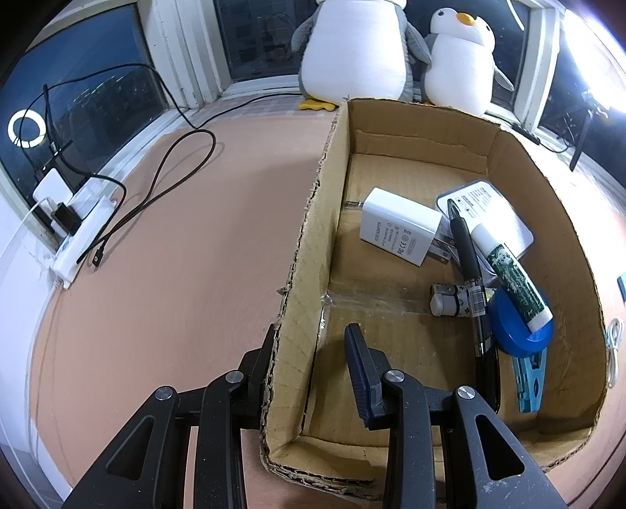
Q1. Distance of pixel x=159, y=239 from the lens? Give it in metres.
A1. around 0.191 m

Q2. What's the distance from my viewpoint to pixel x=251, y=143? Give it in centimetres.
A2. around 26.3 cm

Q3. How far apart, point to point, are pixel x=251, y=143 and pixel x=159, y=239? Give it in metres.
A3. around 0.161 m

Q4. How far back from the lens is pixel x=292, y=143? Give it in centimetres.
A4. around 25.1 cm

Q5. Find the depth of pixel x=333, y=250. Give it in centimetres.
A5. around 16.2 cm

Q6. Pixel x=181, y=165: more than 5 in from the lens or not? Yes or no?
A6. yes

